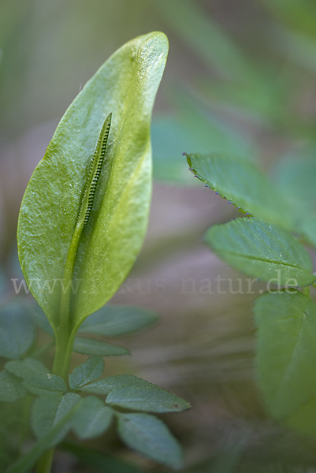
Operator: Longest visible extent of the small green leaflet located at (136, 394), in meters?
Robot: around 0.027 m
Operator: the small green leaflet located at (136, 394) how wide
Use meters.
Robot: around 0.008 m
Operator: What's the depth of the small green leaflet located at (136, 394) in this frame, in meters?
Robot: around 0.153 m
